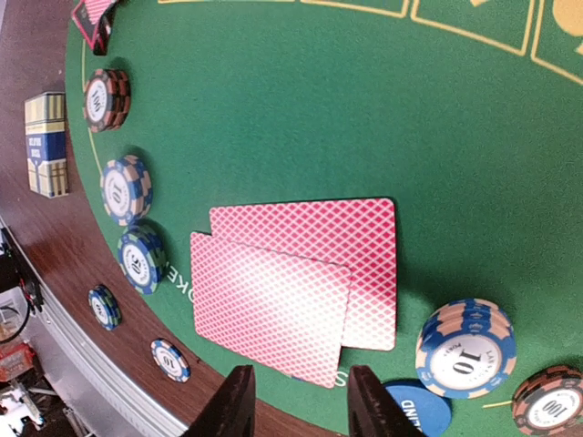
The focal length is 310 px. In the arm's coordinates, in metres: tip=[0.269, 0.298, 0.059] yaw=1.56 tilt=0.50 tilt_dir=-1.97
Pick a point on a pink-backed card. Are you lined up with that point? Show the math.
Pink-backed card: pixel (271, 307)
Spot straight below the gripper: (340, 325)
Gap right in the picture: about -0.034 m
Gap up in the picture: about 0.002 m
Picture right, in the arm's axes = (cos(yaw), sin(yaw)) = (cos(1.56), sin(1.56)) = (0.011, 1.000)
Picture up, in the arm's axes = (-sin(yaw), cos(yaw)) = (-1.000, 0.011)
Move = gap right * picture right + gap up * picture up = -0.034 * (0.011, 1.000) + 0.002 * (-1.000, 0.011) = (-0.002, -0.034) m
New position = tip + move = (0.269, 0.298) + (-0.002, -0.034) = (0.267, 0.264) m
Length of the move = sqrt((-0.002)^2 + (-0.034)^2) = 0.034 m
Lined up (within 0.02 m)? 0.034 >= 0.02, so no
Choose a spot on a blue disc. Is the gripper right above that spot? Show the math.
Blue disc: pixel (428, 410)
Spot straight below the gripper: (340, 325)
Gap right in the picture: about 0.046 m
Gap up in the picture: about -0.046 m
Picture right, in the arm's axes = (cos(yaw), sin(yaw)) = (cos(1.56), sin(1.56)) = (0.011, 1.000)
Picture up, in the arm's axes = (-sin(yaw), cos(yaw)) = (-1.000, 0.011)
Move = gap right * picture right + gap up * picture up = 0.046 * (0.011, 1.000) + (-0.046) * (-1.000, 0.011) = (0.047, 0.045) m
New position = tip + move = (0.269, 0.298) + (0.047, 0.045) = (0.316, 0.343) m
Length of the move = sqrt(0.047^2 + 0.045^2) = 0.065 m
Lined up (within 0.02 m)? 0.065 >= 0.02, so no
